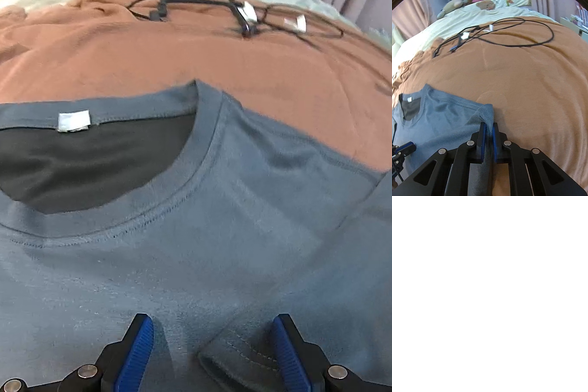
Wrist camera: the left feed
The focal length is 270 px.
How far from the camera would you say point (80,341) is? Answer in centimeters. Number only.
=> 9.8
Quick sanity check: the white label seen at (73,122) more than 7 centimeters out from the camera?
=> yes
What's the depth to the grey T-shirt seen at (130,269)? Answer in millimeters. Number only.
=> 122
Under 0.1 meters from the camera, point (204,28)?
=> no
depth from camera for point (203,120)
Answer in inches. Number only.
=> 6.9
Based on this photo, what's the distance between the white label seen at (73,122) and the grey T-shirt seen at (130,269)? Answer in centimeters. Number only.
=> 10.8
